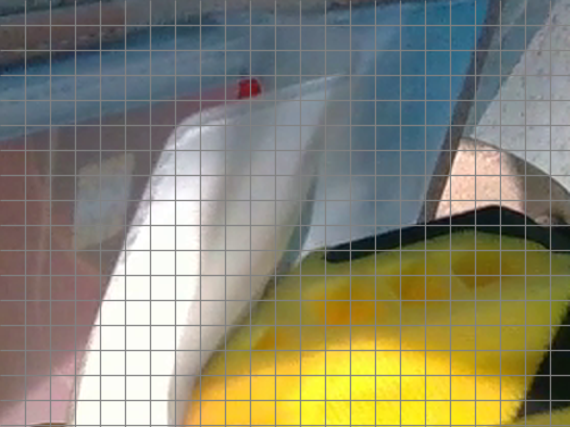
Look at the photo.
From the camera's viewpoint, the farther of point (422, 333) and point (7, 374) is point (422, 333).
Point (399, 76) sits 0.157 meters from the camera.
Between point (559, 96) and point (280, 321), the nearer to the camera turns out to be point (280, 321).
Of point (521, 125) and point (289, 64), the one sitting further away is point (521, 125).
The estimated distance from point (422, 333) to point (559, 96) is 0.169 meters.
